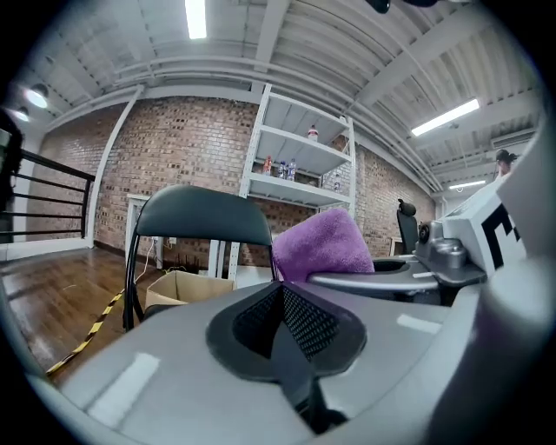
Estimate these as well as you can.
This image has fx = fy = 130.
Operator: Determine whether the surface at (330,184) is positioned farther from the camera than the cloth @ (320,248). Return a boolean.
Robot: true
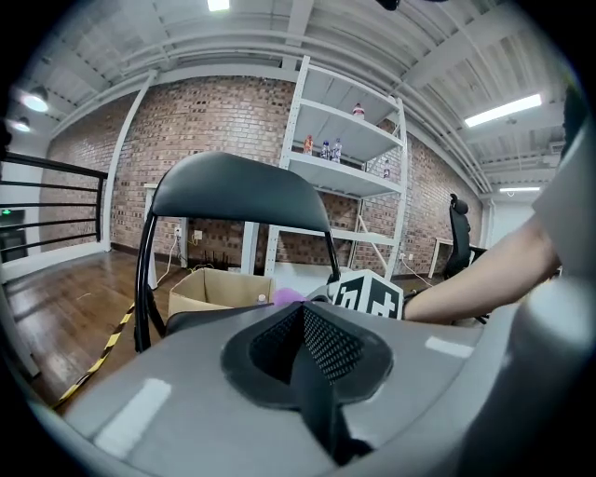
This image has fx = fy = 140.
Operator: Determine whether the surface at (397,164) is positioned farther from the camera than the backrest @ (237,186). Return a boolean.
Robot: true
